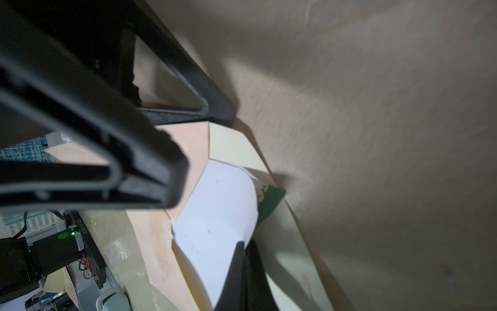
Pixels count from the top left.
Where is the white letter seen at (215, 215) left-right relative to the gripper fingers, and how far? 1.7 cm to the left to line up with the white letter seen at (215, 215).
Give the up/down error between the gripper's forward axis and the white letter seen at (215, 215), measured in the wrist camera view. The white letter seen at (215, 215) is 1.0 cm up.
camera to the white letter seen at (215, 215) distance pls Somewhere near 10.3 cm.
